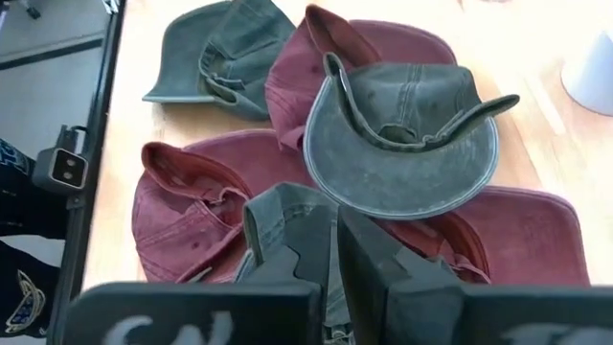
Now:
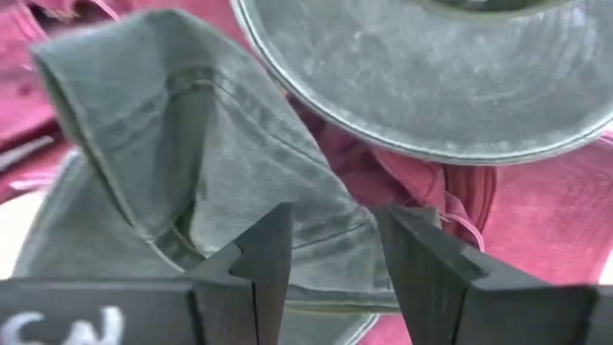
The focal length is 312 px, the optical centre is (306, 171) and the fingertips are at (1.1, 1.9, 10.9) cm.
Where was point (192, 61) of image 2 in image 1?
[292, 203]
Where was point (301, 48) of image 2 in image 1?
[341, 185]
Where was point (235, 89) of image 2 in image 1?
[315, 210]
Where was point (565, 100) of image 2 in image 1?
[466, 178]
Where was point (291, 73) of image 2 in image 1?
[339, 195]
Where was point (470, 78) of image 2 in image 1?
[424, 180]
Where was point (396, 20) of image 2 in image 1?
[383, 164]
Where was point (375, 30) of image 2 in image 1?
[374, 171]
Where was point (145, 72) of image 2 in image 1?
[276, 209]
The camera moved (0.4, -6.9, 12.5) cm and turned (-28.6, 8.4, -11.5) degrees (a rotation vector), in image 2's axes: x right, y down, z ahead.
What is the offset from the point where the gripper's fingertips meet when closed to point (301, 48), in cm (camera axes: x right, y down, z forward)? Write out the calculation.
Same point in image 1: (341, 185)
Lens distortion: small
Corrected for the turn = (341, 185) rotated by (28.6, -8.4, 11.5) degrees = (309, 23)
Parallax in y = 23 - 48 = -25 px
Pixels from centre = 23 - 171 = -148 px
Depth = (focal length * move down - pixels from centre * move ahead) / parallax = (312 * (-6.9) - (-148) * 12.5) / (-25) = (-2152.8 - (-1850)) / (-25) = -302.8 / (-25) = 12.1 cm
Right of the camera = (x - centre x) * depth / focal length = (301 - 306) * 12.1 / 312 = -0.2 cm
Down from the camera = (y - centre y) * depth / focal length = (48 - 171) * 12.1 / 312 = -4.8 cm
From the fingertips = (right, down, depth) - fingertips = (-0.2, -4.8, 12.1) - (1.1, 1.9, 10.9) = (-1.3, -6.7, 1.2) cm
If I closed now, would that point be between the fingertips? no
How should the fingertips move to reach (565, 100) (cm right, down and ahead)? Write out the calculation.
Same point in image 1: (466, 178)
Lens distortion: small
Corrected for the turn = (466, 178) rotated by (28.6, -8.4, 11.5) degrees = (435, 46)
Parallax in x = 435 - 565 = -130 px
Pixels from centre = 435 - 306 = 129 px
Depth = (focal length * move right - pixels from centre * move ahead) / parallax = (312 * 0.4 - 129 * 12.5) / (-130) = (124.8 - 1612.5) / (-130) = -1487.7 / (-130) = 11.4 cm
Right of the camera = (x - centre x) * depth / focal length = (565 - 306) * 11.4 / 312 = 9.5 cm
Down from the camera = (y - centre y) * depth / focal length = (100 - 171) * 11.4 / 312 = -2.6 cm
From the fingertips = (right, down, depth) - fingertips = (9.5, -2.6, 11.4) - (1.1, 1.9, 10.9) = (8.4, -4.5, 0.5) cm
If I closed now, would that point be between the fingertips? no
